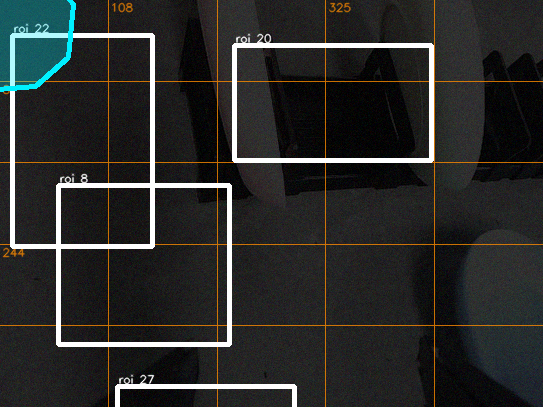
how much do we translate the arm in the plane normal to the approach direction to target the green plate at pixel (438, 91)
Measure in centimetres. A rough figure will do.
About 9 cm right and 6 cm up.
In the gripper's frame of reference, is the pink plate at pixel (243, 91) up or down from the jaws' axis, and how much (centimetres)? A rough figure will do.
I'd say 6 cm up.
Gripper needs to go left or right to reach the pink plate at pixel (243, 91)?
It's left for the pink plate at pixel (243, 91).
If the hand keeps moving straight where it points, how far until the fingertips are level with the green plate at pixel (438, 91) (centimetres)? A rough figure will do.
Still 22 cm.
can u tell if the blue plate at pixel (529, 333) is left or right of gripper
I'd say right.
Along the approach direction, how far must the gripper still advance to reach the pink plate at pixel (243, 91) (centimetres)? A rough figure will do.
The pink plate at pixel (243, 91): 15 cm.
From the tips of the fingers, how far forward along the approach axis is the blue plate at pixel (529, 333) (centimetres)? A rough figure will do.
Estimated 30 cm.
